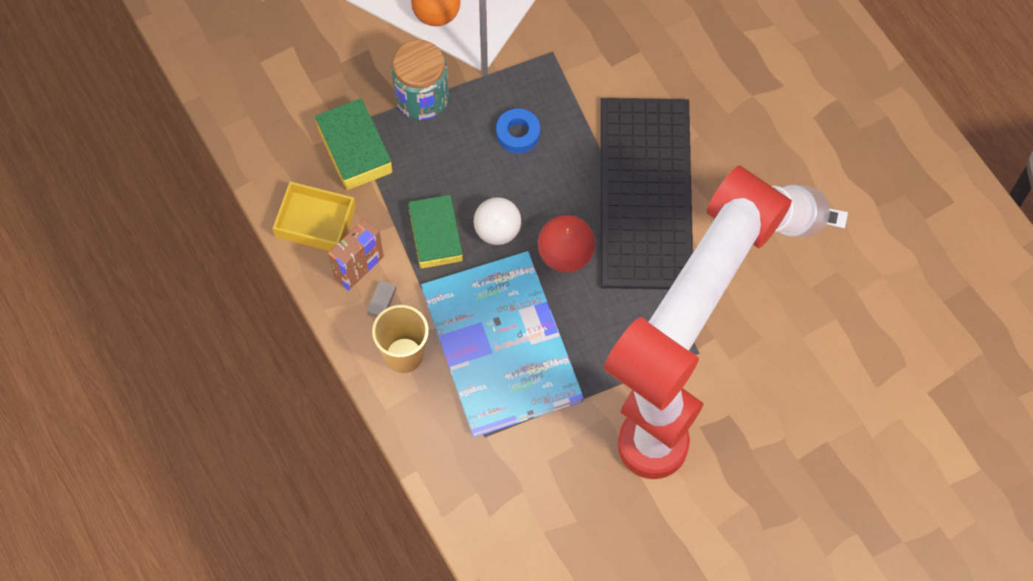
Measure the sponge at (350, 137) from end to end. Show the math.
Actual span ≈ 12.1 cm
Edges: (337, 107), (370, 181)
Span in the image = √((370 − 337)² + (181 − 107)²) = 81 px
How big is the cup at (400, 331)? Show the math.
Actual span ≈ 9.2 cm
Edges: (400, 305), (400, 372)
Span in the image = 372 − 305 = 67 px
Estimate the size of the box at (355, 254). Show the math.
Actual span ≈ 9.1 cm
Edges: (333, 276), (379, 232)
Span in the image = √((379 − 333)² + (276 − 232)²) = 64 px
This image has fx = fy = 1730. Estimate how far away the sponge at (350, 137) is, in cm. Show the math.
Depth = focal length × actual span ÷ span in the image = 1730 × 12.1 ÷ 81 = 258.4 cm
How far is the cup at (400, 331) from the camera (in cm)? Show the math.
Depth = focal length × actual span ÷ span in the image = 1730 × 9.2 ÷ 67 = 237.6 cm
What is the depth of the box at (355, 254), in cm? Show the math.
Depth = focal length × actual span ÷ span in the image = 1730 × 9.1 ÷ 64 = 246.0 cm
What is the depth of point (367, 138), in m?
2.478
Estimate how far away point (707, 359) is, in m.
2.390
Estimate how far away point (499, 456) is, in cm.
233.4
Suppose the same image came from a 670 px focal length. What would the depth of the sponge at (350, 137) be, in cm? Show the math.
Depth = focal length × actual span ÷ span in the image = 670 × 12.1 ÷ 81 = 100.1 cm
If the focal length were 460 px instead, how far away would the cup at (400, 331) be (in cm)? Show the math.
Depth = focal length × actual span ÷ span in the image = 460 × 9.2 ÷ 67 = 63.2 cm
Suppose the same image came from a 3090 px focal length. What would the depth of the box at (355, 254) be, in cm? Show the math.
Depth = focal length × actual span ÷ span in the image = 3090 × 9.1 ÷ 64 = 439.4 cm
